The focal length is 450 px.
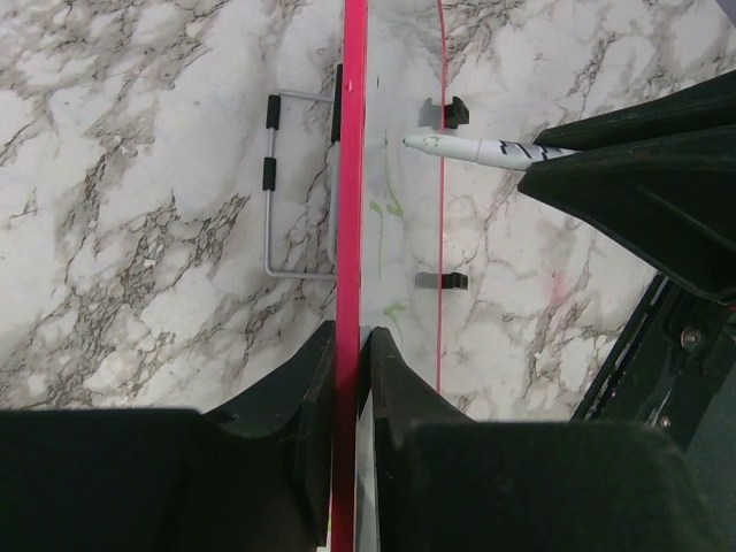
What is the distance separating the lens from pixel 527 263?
1.454 feet

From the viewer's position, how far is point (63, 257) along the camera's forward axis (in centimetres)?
32.0

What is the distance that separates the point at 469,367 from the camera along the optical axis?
42.0 cm

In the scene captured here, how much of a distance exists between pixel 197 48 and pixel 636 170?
13.34 inches

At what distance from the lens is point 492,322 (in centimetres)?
42.9

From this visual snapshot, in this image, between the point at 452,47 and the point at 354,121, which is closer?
the point at 354,121

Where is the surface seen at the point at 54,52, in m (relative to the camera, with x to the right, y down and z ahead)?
(-0.228, -0.165, 0.321)

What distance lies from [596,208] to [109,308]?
0.323m

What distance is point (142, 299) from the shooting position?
1.098 feet

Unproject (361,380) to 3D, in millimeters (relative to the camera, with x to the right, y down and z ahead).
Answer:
(-3, 27, 123)

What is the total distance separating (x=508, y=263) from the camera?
0.437m

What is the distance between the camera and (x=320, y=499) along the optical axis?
0.098 metres

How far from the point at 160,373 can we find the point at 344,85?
289mm

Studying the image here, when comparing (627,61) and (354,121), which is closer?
(354,121)

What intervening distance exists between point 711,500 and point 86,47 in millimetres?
751

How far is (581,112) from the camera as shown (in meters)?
0.470

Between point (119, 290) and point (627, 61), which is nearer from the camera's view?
point (119, 290)
